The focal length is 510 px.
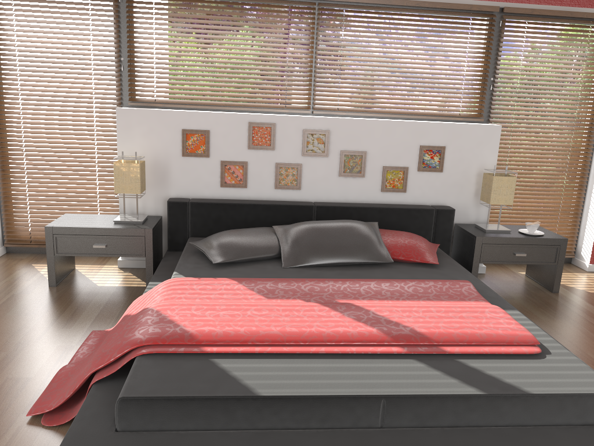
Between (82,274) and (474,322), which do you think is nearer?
(474,322)

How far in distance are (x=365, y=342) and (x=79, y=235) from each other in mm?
2213

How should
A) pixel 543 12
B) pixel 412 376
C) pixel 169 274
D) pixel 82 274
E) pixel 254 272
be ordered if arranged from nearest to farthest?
pixel 412 376, pixel 254 272, pixel 169 274, pixel 82 274, pixel 543 12

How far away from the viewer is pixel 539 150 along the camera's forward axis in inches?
170

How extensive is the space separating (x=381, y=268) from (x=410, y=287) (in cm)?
44

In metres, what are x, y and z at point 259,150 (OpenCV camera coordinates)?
(-0.28, -0.55, 3.86)

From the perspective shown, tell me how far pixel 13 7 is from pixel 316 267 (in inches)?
116

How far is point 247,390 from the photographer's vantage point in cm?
181

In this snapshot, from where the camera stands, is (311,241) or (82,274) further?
(82,274)

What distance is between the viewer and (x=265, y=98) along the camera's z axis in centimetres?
410

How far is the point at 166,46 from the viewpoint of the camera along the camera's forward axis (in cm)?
395

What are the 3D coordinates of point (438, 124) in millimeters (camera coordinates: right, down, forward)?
(1079, -751, 3931)

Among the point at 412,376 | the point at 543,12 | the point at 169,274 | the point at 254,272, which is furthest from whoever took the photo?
the point at 543,12

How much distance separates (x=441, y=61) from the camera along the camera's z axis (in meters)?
4.08

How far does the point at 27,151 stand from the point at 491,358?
3597 millimetres

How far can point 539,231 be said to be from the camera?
12.8 ft

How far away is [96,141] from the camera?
13.2 feet

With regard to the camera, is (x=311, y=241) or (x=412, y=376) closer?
(x=412, y=376)

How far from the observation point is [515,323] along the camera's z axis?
238cm

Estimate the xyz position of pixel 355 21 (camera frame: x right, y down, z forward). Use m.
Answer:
(0.45, -1.55, 3.97)

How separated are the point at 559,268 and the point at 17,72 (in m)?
4.32

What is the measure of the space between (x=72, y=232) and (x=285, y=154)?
5.20 ft

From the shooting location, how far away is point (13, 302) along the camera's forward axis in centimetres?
322
